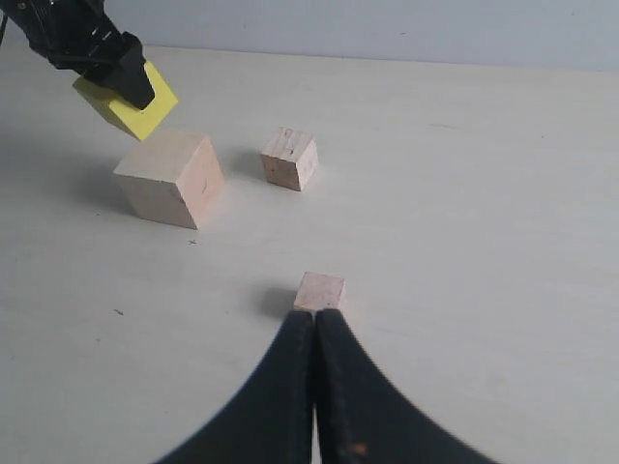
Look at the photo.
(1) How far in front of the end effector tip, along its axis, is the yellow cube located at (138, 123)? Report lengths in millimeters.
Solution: 357mm
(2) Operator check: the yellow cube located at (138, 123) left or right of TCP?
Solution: left
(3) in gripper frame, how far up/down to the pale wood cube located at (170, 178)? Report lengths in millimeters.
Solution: down by 66mm
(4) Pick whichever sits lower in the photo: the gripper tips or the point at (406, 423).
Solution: the point at (406, 423)
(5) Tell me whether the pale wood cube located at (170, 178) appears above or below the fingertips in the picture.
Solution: above
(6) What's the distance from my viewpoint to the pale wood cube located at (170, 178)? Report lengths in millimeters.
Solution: 499mm
